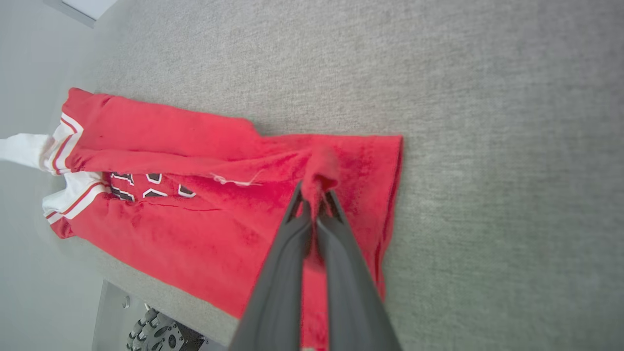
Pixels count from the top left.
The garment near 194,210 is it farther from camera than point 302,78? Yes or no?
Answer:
yes
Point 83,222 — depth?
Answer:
10.1 inches
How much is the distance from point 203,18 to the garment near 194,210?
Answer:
7.1 inches
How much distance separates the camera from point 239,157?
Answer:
6.1 inches
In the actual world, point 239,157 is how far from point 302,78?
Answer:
2.5 inches
